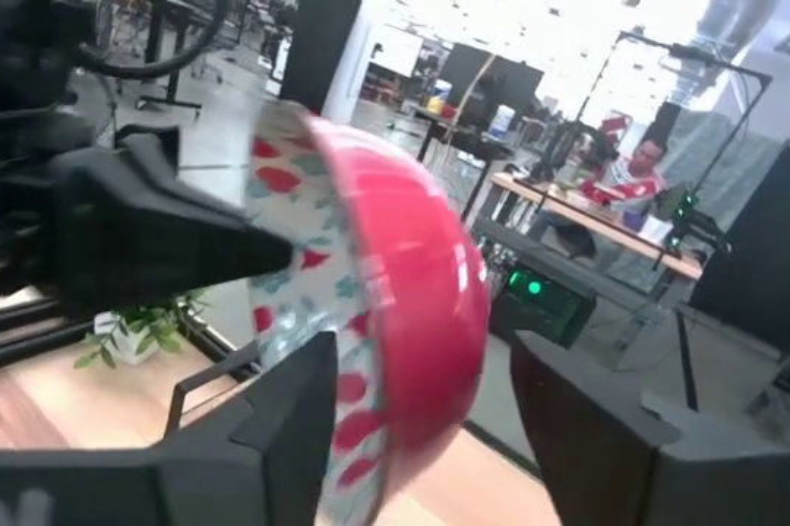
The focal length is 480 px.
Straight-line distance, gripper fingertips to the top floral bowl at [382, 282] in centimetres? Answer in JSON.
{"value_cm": 2.2}
